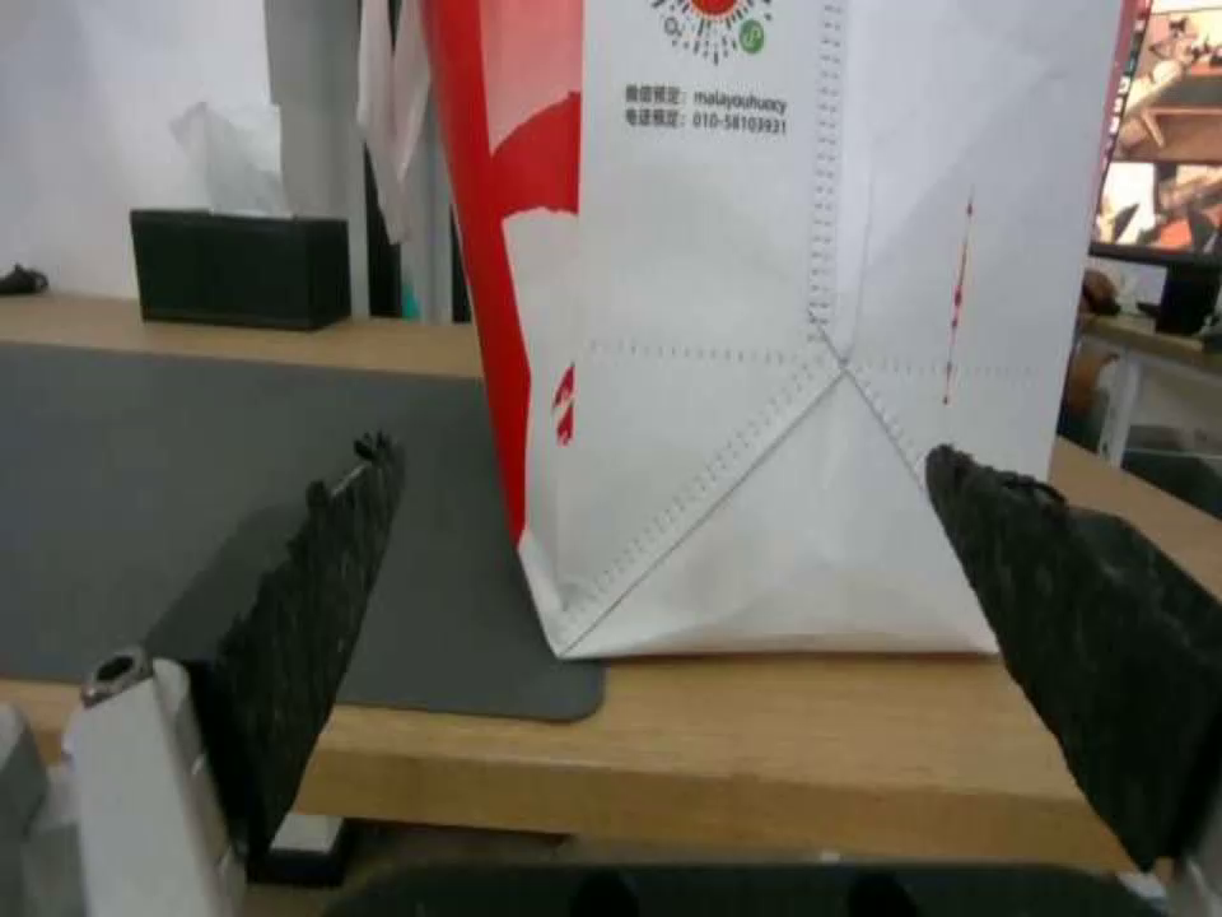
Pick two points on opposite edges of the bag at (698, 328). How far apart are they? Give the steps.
True span ≈ 22.7 cm
Edge pixels: (479, 328), (1071, 328)
Span in the image = 1071 - 479 = 592 px
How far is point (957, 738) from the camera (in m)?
0.217
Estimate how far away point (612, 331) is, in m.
0.220
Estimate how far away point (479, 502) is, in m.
0.364
